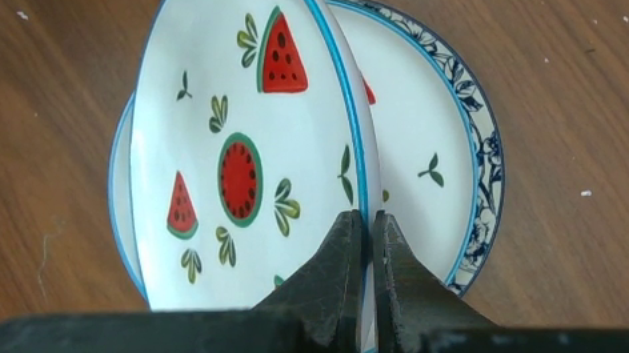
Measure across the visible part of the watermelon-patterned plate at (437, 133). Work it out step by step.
True size ≈ 16.0 cm
Edges: (398, 12), (471, 280)
Size in pixels = √((471 - 398)² + (280 - 12)²) = 278 px
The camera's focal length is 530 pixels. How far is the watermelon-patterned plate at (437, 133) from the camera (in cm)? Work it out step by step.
Distance from the camera = focal length · true size / size in pixels = 530 · 16.0 / 278 = 30.5 cm
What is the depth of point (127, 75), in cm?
34.1
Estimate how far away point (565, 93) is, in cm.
32.4
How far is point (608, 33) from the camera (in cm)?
32.3
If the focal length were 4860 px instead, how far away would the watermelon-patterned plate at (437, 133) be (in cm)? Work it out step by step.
Distance from the camera = focal length · true size / size in pixels = 4860 · 16.0 / 278 = 279.7 cm
